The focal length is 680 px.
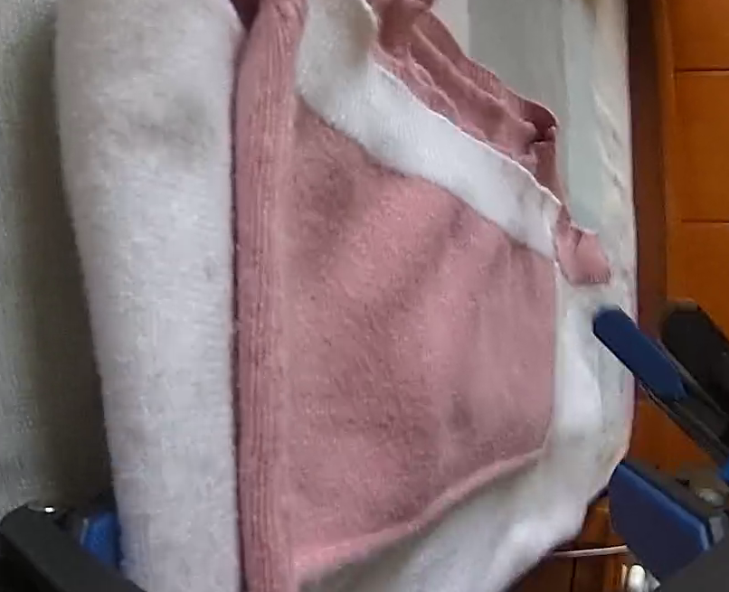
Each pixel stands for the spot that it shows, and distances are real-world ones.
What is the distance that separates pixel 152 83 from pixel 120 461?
68mm

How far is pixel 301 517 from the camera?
170 millimetres

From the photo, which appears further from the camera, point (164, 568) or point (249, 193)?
point (249, 193)

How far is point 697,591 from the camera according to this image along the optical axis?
2.59 inches

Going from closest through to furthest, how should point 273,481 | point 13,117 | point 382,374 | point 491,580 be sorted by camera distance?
point 13,117 → point 273,481 → point 382,374 → point 491,580

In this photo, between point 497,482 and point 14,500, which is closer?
point 14,500

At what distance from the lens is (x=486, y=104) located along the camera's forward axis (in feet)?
1.06

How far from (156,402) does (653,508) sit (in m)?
0.09

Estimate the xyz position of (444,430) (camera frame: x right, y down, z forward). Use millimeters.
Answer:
(28, 47, 230)

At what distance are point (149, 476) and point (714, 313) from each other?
977 mm

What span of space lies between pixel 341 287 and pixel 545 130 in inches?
10.28

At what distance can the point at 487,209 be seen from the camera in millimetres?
267

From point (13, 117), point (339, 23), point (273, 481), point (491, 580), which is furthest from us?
point (491, 580)

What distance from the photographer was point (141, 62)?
11.2 cm

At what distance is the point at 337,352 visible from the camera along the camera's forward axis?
7.29 inches

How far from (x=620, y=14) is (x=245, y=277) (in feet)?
3.15

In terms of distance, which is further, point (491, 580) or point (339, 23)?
point (491, 580)

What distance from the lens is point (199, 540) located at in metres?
0.12

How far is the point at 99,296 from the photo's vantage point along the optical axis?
0.11 metres

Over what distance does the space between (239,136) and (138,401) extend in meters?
0.06

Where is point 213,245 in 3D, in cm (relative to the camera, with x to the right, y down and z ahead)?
(-2.9, -1.0, 12.5)

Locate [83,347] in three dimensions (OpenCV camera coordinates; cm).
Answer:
(-5.5, 1.0, 12.4)

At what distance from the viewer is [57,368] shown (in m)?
0.12
